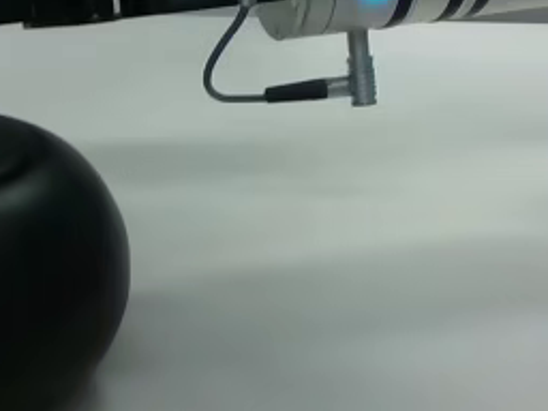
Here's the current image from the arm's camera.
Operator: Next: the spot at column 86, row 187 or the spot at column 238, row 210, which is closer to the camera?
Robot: spot at column 86, row 187
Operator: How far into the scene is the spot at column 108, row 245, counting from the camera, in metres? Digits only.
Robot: 0.413
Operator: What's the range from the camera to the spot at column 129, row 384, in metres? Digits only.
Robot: 0.452
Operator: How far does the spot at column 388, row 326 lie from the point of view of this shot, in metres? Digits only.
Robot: 0.491
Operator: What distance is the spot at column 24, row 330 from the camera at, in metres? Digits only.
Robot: 0.378
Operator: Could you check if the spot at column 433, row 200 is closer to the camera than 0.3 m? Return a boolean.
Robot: False
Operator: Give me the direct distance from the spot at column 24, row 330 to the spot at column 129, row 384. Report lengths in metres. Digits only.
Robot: 0.081
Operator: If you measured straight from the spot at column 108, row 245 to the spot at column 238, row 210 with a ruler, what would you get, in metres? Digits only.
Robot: 0.167
